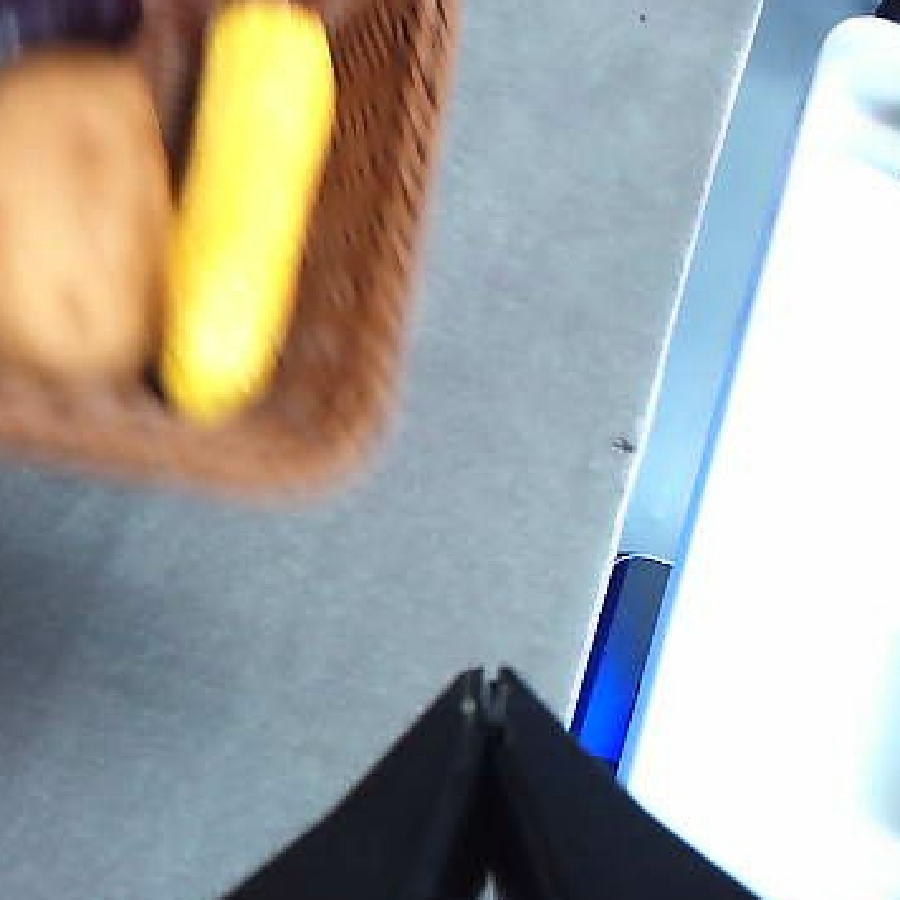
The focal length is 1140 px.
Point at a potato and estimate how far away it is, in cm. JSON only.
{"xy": [54, 208], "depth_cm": 32.8}
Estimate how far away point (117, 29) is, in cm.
36.9
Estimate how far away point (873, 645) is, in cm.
47.5
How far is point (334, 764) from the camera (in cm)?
40.6
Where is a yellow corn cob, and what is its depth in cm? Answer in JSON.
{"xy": [261, 125], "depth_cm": 35.4}
